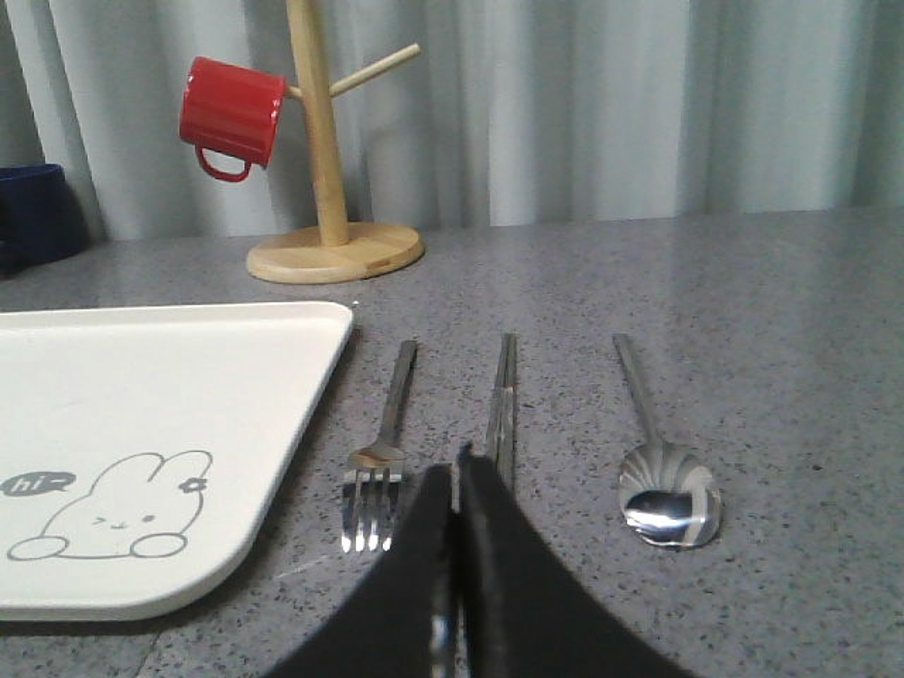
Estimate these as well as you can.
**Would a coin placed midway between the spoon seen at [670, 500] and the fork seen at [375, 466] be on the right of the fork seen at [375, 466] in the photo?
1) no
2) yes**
2

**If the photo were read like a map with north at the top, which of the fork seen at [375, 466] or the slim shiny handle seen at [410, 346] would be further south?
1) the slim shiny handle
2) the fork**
2

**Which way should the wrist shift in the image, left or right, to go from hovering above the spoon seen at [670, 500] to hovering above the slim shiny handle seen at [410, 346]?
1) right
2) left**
2

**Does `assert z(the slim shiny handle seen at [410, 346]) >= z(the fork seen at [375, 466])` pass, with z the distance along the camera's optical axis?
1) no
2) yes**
2

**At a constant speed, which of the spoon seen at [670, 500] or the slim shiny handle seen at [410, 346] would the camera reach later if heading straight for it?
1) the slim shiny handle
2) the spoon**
1

